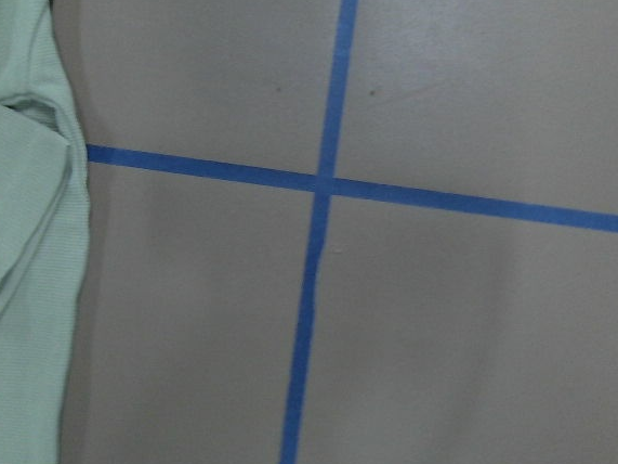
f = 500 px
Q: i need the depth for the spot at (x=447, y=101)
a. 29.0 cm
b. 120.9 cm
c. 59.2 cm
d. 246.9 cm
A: a
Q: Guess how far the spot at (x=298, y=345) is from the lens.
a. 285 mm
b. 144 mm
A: a
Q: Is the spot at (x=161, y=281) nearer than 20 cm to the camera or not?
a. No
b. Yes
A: a
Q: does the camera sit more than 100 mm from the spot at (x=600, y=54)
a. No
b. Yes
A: b
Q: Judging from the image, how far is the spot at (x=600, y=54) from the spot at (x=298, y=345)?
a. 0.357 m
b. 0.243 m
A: b
